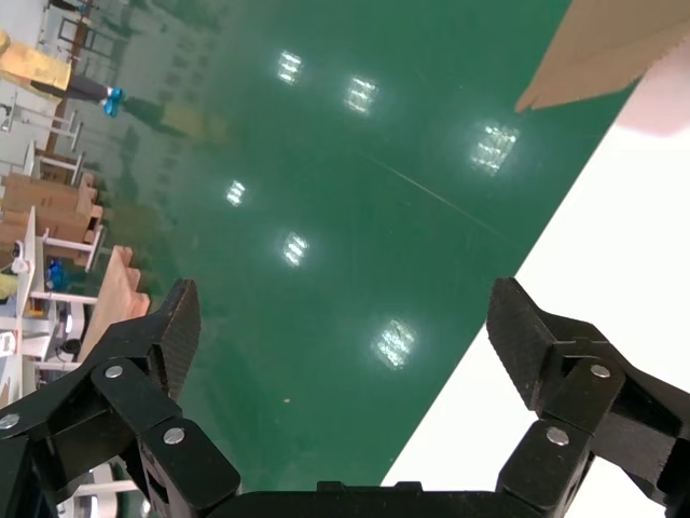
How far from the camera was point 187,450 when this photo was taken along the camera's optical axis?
0.081 meters

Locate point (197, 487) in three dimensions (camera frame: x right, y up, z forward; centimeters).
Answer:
(-2.4, -3.7, 7.4)

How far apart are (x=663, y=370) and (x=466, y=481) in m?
0.161

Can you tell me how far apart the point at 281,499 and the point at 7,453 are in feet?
0.171

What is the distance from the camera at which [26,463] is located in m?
0.080

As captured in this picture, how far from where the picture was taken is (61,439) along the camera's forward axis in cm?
9.2

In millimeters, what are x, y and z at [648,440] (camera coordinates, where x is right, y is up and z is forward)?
(62, -38, 99)

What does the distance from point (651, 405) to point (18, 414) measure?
0.132 meters

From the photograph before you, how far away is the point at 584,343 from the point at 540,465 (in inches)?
1.96

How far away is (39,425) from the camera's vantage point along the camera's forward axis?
8.8 cm

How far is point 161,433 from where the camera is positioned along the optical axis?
8.4 cm

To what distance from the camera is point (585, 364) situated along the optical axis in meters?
0.109

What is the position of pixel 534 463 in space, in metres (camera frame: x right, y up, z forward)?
(0.032, -0.034, 0.080)

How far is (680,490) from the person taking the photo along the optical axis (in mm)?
96

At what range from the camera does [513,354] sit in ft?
0.463

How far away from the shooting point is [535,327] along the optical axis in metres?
0.128
